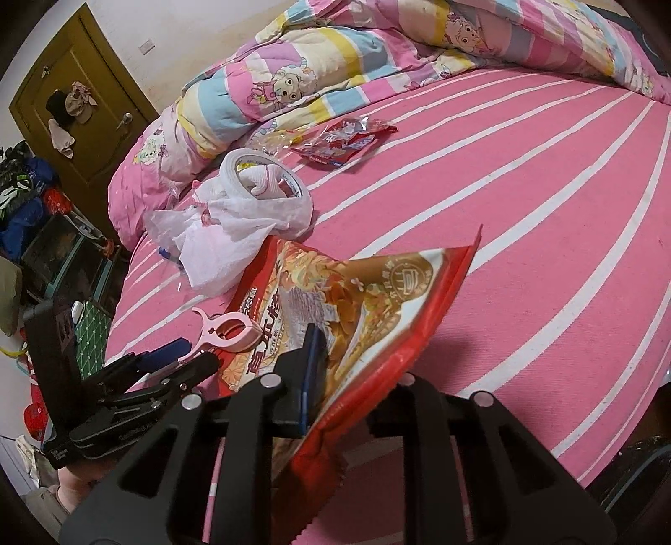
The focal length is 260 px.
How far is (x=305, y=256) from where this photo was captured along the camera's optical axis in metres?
0.145

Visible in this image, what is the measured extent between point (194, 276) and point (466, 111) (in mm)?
384

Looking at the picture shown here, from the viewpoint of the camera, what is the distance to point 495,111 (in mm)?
255

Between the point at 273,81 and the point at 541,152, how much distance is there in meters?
0.464

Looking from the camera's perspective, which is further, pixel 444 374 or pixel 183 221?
pixel 183 221

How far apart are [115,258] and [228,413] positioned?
194.4cm

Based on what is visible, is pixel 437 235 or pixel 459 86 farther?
pixel 459 86

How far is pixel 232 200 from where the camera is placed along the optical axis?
20.2 cm

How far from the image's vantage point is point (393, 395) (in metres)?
0.075

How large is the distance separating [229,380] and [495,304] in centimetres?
18.8

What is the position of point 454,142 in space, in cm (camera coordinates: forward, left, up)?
(24.1, -13.1, 14.1)

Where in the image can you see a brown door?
(80,105)

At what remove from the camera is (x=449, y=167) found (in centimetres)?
21.9

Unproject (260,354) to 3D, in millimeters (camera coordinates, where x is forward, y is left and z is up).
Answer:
(168, 53, -59)

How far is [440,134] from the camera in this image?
26.1 cm

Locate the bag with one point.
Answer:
[361, 310]

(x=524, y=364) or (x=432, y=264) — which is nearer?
(x=432, y=264)

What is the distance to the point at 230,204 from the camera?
0.661ft

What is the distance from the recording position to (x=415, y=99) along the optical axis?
35.0cm
